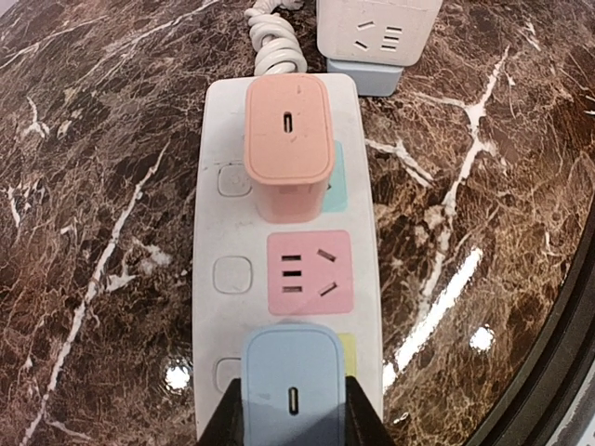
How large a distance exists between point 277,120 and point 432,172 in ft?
0.359

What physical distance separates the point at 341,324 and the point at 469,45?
22.8cm

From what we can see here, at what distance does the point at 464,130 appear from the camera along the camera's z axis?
0.570ft

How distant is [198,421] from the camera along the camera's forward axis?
105 mm

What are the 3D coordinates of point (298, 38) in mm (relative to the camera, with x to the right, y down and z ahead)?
(6, -130, 198)

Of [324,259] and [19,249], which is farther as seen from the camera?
[19,249]

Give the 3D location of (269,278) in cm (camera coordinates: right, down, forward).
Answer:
(-0.8, 2.0, 11.8)

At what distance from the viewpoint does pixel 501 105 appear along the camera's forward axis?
0.178 metres

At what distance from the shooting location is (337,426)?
0.235 ft

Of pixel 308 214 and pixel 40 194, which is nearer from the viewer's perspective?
pixel 308 214

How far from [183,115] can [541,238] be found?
0.235 m

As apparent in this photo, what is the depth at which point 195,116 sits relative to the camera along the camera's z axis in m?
0.184

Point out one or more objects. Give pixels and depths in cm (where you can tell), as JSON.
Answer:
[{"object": "bare pink socket", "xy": [310, 272], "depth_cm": 11.8}, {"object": "white power strip", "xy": [214, 242], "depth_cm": 12.3}, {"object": "white cube", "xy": [376, 32], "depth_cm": 13.0}, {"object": "light-blue charger plug", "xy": [296, 381], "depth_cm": 7.6}, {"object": "yellow socket", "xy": [348, 351]}, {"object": "pink charger plug", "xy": [288, 139], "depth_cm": 9.6}]

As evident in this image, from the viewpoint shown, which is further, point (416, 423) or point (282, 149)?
point (416, 423)

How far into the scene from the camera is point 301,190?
0.097m

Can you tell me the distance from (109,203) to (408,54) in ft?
0.620

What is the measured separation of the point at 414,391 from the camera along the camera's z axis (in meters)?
0.137

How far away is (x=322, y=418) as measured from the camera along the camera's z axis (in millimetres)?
73
